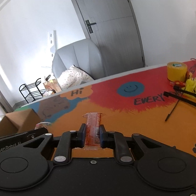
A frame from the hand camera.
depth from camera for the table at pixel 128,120 0.9 ft.
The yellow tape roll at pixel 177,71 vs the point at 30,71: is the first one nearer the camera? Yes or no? yes
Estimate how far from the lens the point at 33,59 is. Looks like 6.0 ft.
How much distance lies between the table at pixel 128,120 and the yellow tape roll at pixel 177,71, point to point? Around 0.8 ft, point to point.
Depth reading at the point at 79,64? The point at 79,64 sits about 3.4 ft away.
